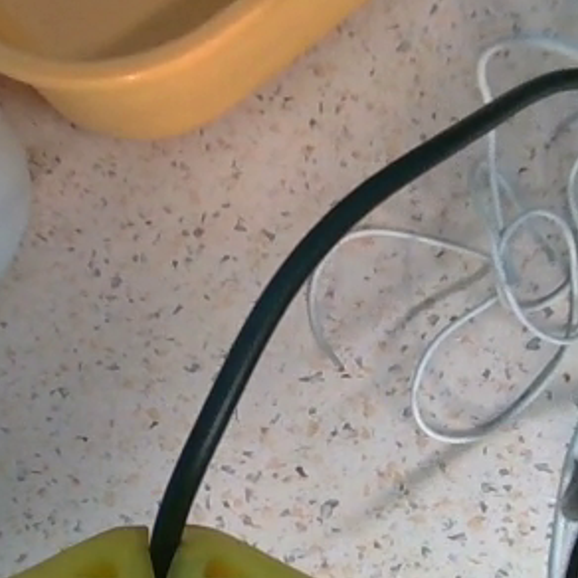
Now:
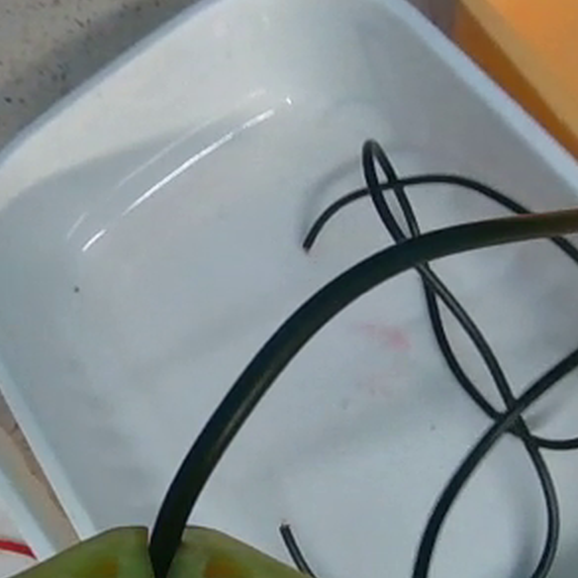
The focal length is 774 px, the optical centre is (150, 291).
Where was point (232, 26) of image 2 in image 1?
out of view
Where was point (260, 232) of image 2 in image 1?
out of view
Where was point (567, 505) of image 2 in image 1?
out of view
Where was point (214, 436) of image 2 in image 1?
on the gripper
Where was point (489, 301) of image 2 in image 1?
out of view
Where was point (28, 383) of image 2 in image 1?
out of view
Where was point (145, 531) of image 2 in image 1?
on the gripper
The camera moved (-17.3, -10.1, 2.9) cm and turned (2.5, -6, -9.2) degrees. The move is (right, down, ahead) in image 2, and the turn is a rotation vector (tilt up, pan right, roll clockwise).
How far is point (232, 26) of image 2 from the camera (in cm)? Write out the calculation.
Same point in image 1: out of view, so can't triangulate
Estimated depth ≈ 25.0 cm
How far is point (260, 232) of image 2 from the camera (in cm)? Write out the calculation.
Same point in image 1: out of view, so can't triangulate
Estimated depth ≈ 28.2 cm
